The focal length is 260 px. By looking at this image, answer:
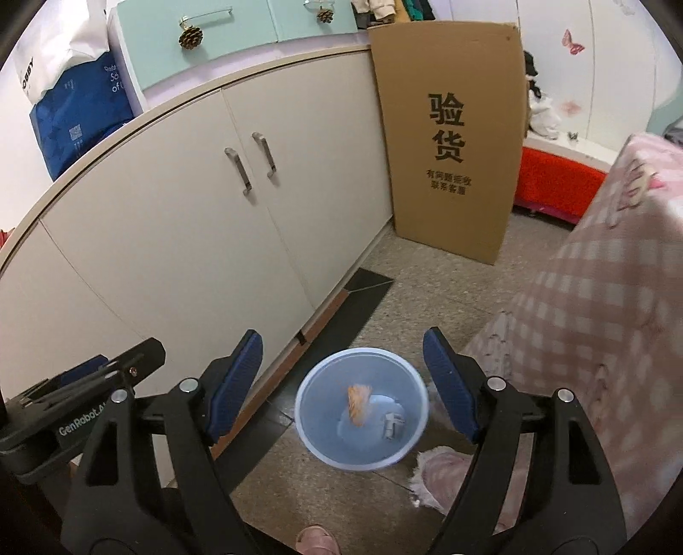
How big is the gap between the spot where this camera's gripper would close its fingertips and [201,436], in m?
0.087

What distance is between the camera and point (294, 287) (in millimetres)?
708

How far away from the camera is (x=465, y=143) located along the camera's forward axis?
65.9 cm

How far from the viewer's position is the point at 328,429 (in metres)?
0.556

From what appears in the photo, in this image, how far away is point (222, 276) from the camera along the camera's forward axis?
50.3cm

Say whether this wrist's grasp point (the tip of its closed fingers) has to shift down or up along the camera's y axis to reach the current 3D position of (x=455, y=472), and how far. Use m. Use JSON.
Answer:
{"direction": "down", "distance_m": 0.157}

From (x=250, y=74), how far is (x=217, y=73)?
11.7 centimetres

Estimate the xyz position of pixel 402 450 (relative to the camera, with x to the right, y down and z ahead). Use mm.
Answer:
(99, 312, 348)

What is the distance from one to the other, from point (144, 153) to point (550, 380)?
0.560 meters

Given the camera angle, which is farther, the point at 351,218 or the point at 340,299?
the point at 340,299

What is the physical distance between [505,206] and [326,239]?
1.915 ft

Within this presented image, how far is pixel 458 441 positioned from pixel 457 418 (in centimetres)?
66.1

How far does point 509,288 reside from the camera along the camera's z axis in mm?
804

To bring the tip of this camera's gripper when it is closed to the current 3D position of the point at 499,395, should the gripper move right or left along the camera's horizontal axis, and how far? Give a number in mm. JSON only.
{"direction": "right", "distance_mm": 48}

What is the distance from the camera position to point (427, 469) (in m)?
0.232

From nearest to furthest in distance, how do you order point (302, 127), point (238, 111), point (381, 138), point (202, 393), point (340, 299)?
1. point (202, 393)
2. point (238, 111)
3. point (302, 127)
4. point (381, 138)
5. point (340, 299)

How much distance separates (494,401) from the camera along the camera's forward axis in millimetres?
63

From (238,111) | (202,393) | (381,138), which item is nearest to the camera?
(202,393)

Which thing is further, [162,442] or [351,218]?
[351,218]

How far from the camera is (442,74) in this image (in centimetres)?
54.1

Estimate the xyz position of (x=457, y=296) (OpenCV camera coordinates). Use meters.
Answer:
(0.392, 0.116, 0.837)

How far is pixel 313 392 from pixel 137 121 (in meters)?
0.592

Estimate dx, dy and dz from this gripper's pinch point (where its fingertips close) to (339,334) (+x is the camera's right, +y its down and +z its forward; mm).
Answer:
(-12, 198, 705)

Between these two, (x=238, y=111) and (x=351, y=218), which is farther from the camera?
(x=351, y=218)

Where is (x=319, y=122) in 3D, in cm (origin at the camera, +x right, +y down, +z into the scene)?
(-5.8, -34.3, 58.2)

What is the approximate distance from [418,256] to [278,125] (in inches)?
28.22

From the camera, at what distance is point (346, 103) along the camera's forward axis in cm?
63.3
